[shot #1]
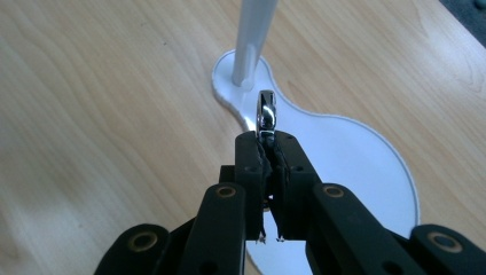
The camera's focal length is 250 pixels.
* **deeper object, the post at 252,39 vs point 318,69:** point 318,69
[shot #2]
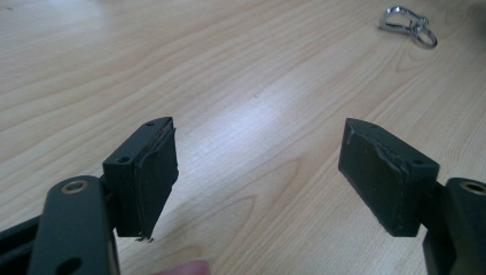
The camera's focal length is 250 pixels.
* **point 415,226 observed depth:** 7.6 cm
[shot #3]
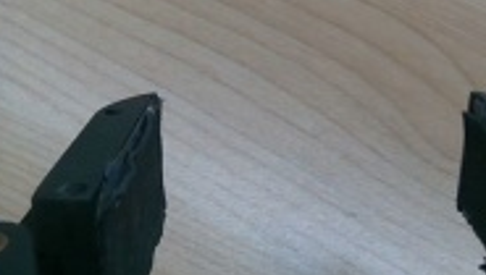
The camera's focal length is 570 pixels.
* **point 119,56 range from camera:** 16.6 cm
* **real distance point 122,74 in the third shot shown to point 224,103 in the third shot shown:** 3.0 cm
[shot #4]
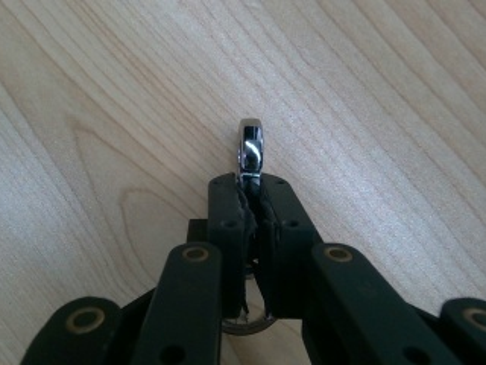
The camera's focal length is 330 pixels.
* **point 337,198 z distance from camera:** 11.5 cm
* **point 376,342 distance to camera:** 5.0 cm
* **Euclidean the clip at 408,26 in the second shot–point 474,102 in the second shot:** 9.2 cm
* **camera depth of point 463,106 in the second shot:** 21.3 cm
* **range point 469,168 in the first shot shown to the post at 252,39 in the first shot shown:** 26.4 cm
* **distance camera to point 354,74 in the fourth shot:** 11.7 cm
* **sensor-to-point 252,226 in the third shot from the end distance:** 13.6 cm
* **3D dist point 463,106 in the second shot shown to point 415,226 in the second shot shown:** 20.1 cm
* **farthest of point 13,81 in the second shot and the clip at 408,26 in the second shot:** the clip at 408,26 in the second shot
